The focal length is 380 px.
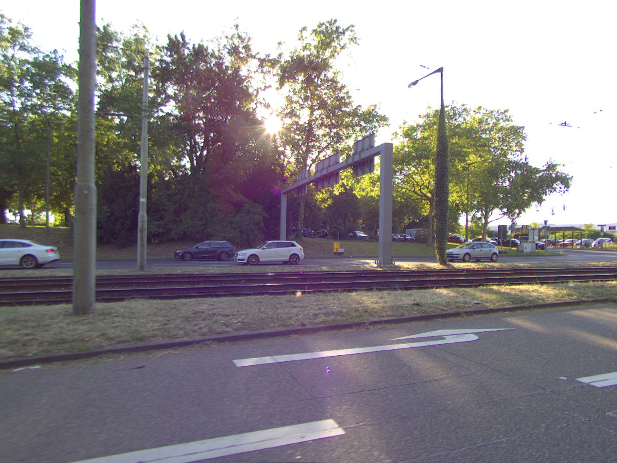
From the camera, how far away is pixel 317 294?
7581 millimetres

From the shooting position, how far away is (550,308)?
7794mm

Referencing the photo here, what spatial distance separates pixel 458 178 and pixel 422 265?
26192 mm

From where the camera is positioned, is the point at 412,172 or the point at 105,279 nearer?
the point at 105,279

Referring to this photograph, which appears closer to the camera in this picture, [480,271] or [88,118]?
[88,118]

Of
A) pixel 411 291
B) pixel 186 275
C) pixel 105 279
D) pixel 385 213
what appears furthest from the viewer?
pixel 385 213

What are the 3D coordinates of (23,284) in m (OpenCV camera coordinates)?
(-7.64, 1.36, 9.91)

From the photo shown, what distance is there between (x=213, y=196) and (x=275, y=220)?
6564 mm

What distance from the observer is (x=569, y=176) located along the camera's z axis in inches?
2148

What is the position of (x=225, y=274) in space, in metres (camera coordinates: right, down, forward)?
(-2.76, 1.36, 12.37)

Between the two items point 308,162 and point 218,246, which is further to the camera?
point 308,162

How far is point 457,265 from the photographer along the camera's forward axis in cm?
1804

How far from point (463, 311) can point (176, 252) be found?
26.5 metres

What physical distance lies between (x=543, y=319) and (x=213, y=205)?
31.8 m

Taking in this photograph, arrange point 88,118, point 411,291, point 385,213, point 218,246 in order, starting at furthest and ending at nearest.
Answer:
point 218,246
point 385,213
point 411,291
point 88,118

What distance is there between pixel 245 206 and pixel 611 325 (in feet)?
105

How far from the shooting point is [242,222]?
116ft

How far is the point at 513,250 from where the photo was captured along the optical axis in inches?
1734

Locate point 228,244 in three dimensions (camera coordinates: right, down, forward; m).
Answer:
(-6.05, 0.96, 28.40)

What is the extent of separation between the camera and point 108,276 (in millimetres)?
11057

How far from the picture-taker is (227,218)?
36083mm

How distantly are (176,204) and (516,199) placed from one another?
4086 cm

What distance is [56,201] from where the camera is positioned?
5611 cm
